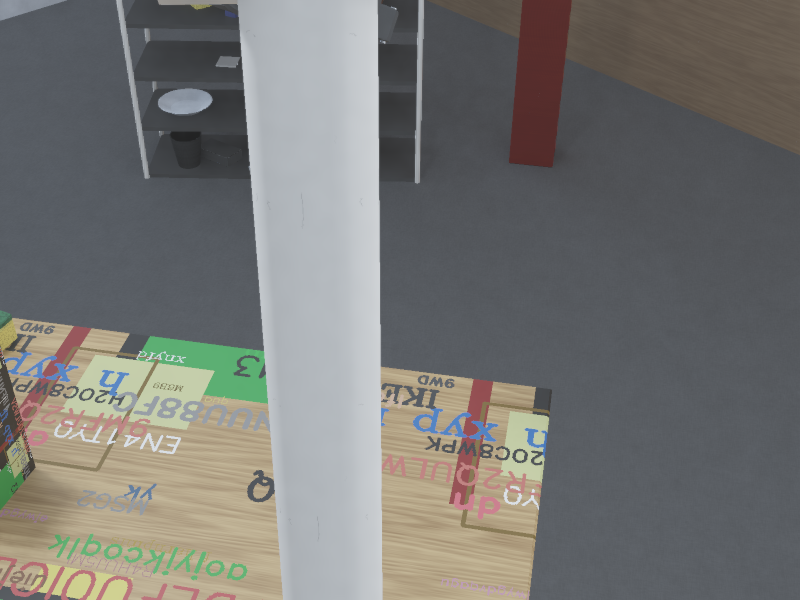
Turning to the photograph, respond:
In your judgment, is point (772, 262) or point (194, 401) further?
point (772, 262)

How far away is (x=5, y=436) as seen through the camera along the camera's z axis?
84.3 cm

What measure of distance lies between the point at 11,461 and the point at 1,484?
0.063ft

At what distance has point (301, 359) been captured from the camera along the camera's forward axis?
0.353 metres

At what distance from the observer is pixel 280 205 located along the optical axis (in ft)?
1.069

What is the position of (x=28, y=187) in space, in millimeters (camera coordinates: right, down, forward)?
(-973, -295, 2821)

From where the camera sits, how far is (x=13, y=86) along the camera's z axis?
128.56 inches

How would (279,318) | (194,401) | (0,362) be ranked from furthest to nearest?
1. (194,401)
2. (0,362)
3. (279,318)

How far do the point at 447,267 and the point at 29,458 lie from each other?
174.3 cm

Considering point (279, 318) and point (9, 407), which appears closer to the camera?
point (279, 318)

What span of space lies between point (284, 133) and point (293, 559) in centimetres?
17.4

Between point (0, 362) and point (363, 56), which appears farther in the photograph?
point (0, 362)

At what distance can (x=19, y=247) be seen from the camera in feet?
8.561

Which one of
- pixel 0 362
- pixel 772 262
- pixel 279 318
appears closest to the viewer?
pixel 279 318

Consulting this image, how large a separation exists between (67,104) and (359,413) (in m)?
3.034

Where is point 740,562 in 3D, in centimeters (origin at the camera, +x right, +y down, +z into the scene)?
(59.7, 46.0, 188.8)

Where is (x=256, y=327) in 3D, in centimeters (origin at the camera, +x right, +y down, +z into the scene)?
(-31.7, 6.1, 238.0)

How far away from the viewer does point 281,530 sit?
40.6 centimetres

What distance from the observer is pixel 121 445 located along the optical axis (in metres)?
0.916

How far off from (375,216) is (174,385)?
671 millimetres

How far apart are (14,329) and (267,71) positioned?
78.6cm

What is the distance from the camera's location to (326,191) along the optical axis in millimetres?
322

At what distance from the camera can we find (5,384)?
0.828 m
